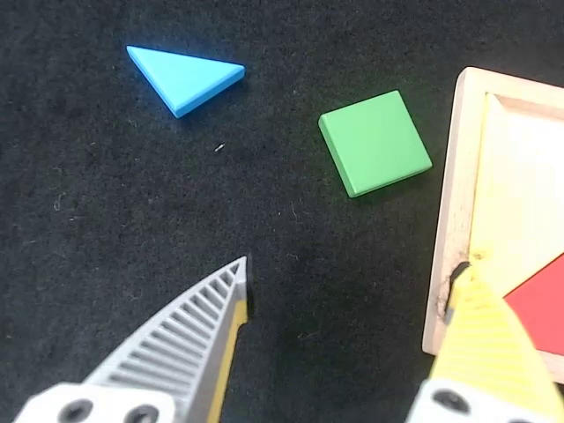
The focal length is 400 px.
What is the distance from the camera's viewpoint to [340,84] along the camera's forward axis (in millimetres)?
172

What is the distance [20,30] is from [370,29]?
148mm

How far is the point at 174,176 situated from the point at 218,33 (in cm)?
6.5

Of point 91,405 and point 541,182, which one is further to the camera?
point 541,182

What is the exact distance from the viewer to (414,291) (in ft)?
0.52

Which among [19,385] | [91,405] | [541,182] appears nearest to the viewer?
[91,405]

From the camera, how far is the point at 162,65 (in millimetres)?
159

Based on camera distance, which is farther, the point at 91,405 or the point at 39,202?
the point at 39,202

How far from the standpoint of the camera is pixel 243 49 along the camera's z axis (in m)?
0.17

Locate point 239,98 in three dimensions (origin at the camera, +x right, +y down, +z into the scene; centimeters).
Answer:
(-1.4, -4.5, 16.7)

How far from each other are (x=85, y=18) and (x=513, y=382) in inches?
7.52

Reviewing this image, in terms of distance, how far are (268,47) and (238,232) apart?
3.18 inches

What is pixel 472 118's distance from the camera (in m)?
0.17

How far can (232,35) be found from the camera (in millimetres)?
172

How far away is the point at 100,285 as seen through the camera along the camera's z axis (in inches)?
5.89

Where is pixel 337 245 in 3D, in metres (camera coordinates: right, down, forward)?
(0.026, 0.016, 0.159)

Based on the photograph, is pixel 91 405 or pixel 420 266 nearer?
pixel 91 405

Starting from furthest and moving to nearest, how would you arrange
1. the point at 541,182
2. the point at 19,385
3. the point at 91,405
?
1. the point at 541,182
2. the point at 19,385
3. the point at 91,405

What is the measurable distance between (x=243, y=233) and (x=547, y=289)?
122 mm

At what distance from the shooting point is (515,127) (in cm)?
17.2

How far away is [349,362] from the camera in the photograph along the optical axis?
151 mm

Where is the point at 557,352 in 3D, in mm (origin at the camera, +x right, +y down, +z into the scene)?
(110, 56, 154)

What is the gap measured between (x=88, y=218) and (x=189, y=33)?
88 mm
